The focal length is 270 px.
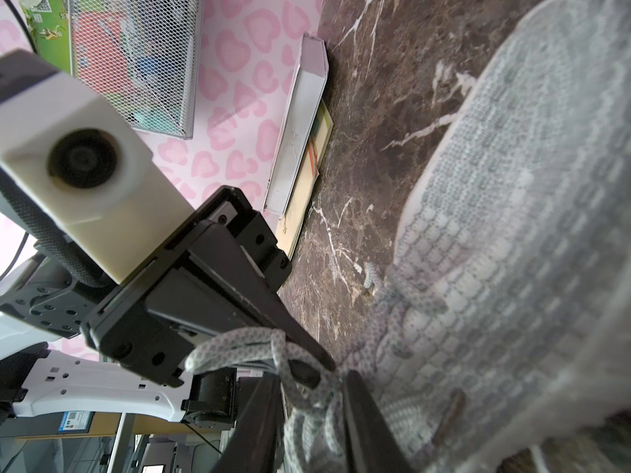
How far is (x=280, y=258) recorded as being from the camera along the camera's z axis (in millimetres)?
173

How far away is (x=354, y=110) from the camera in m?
0.301

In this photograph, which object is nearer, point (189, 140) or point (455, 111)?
point (455, 111)

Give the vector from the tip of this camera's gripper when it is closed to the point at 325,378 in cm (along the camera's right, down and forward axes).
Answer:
(0.7, -0.2, 0.2)

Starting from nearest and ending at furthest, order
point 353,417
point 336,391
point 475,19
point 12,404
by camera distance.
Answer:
point 353,417 < point 336,391 < point 475,19 < point 12,404

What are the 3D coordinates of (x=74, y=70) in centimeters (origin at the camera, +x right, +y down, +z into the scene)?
(-41.3, -26.5, 43.7)

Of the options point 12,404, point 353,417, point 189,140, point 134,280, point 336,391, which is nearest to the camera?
point 353,417

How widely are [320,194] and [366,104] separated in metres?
0.136

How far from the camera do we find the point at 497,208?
8.3cm

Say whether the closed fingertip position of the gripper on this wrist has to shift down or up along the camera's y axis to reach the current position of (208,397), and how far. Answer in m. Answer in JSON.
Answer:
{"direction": "down", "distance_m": 0.179}

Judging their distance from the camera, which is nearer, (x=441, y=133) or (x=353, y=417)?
(x=353, y=417)

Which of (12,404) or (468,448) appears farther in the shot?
(12,404)

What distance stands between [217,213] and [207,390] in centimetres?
36.8

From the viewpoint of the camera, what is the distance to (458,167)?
97 millimetres

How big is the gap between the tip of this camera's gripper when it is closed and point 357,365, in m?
0.020

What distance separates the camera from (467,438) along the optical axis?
88mm

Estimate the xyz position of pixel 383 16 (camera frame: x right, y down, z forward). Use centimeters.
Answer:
(6.6, -20.2, 26.4)

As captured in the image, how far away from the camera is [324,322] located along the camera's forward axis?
30.4 cm

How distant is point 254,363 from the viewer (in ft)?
0.348

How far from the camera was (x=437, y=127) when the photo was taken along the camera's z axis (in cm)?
17.0

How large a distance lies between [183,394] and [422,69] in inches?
18.30

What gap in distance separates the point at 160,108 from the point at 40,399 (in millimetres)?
439

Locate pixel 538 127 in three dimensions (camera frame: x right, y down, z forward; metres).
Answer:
(0.063, -0.029, 0.077)

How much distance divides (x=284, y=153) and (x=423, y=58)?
0.284 metres

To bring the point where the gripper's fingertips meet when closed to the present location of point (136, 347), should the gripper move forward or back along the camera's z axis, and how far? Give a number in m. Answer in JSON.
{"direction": "forward", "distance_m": 0.022}

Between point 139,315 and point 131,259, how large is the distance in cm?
2.5

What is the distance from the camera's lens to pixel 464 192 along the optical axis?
0.095 metres
